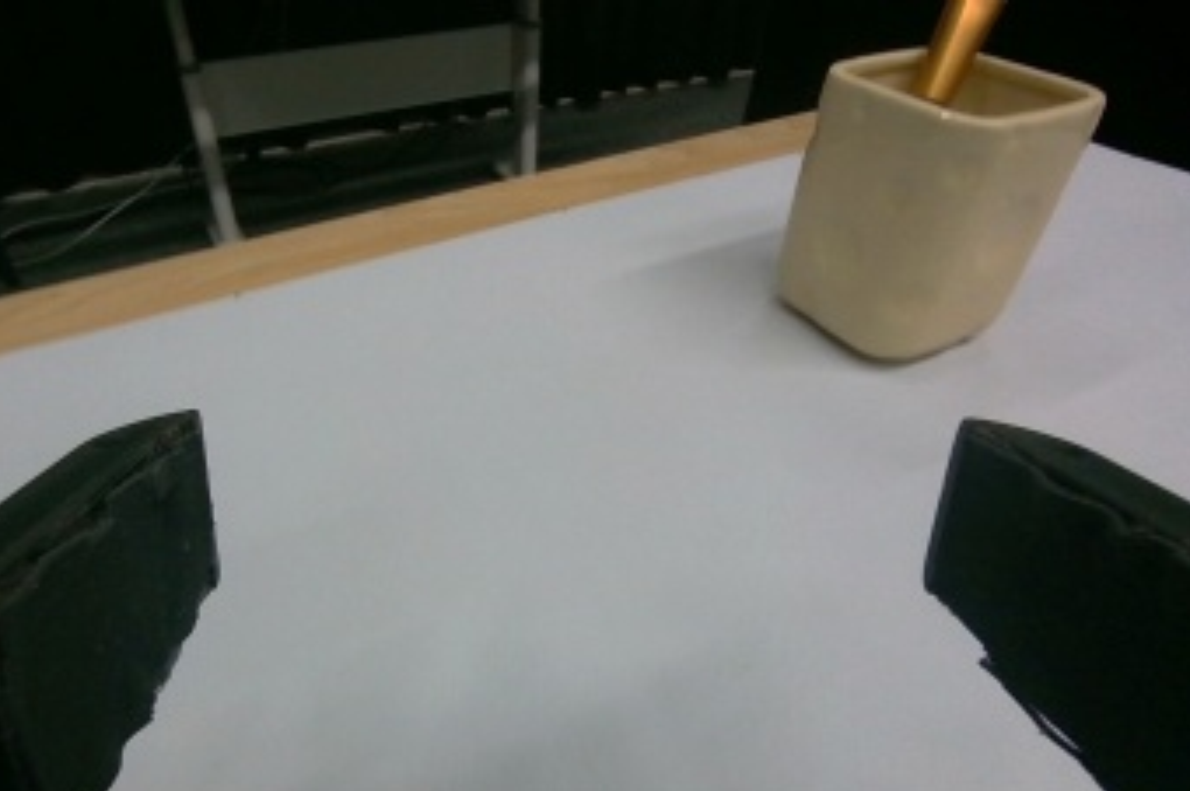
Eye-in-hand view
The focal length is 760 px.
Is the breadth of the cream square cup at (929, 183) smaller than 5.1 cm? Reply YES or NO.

NO

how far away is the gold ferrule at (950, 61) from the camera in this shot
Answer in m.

0.326 m

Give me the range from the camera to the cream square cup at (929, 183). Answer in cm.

28.8 cm

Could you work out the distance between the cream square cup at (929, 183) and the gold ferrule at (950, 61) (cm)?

8.1 cm

